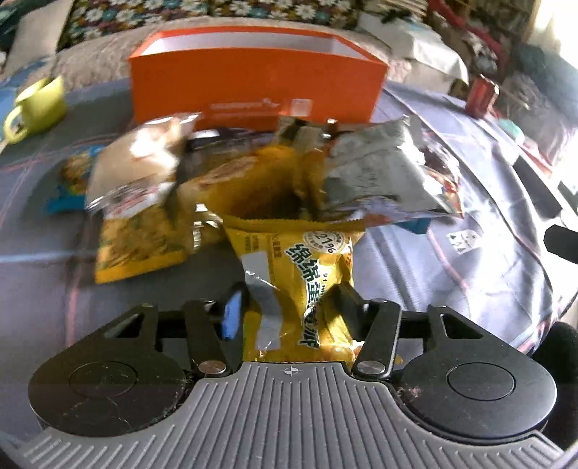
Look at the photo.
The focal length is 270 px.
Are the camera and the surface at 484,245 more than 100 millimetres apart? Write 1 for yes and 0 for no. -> 1
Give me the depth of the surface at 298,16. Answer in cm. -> About 99.7 centimetres.
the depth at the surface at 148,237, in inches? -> About 6.6 inches.
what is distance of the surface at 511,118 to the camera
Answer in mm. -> About 1077 millimetres.
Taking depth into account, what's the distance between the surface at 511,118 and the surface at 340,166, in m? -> About 1.614 metres.
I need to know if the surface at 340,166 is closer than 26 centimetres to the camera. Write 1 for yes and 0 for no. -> 1
